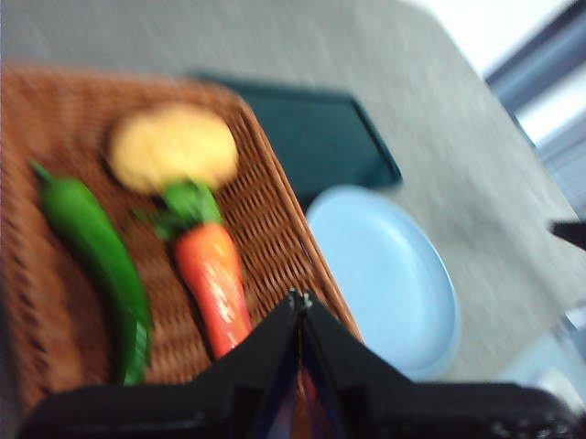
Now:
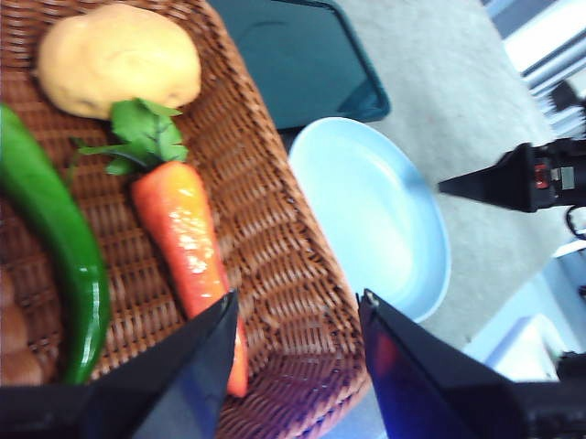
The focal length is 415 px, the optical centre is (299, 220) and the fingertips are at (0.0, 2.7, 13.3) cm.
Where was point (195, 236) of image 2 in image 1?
[225, 287]
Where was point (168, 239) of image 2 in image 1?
[202, 289]
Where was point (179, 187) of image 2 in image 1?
[214, 246]
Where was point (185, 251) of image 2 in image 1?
[216, 300]
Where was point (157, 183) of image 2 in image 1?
[196, 243]
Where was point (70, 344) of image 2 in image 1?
[115, 376]
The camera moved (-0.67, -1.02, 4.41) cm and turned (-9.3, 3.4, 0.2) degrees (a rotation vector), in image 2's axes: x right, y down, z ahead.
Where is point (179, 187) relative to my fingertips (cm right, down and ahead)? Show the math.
In image 1: (214, 246)
Lens distortion: small
With the camera's turn undone = (214, 246) rotated by (9.3, -3.4, -0.2) degrees = (188, 179)
Shift in x = 188 - 179 = 9 px, too small to triangulate
Estimated depth ≈ 23.9 cm
Right of the camera = (x - centre x) * depth / focal length = (179 - 299) * 23.9 / 415 = -6.9 cm
Down from the camera = (y - centre y) * depth / focal length = (187 - 220) * 23.9 / 415 = -1.9 cm
From the fingertips = (right, down, depth) - fingertips = (-6.9, -1.9, 23.9) - (0.0, 2.7, 13.3) = (-6.9, -4.6, 10.6) cm
Between the fingers? no
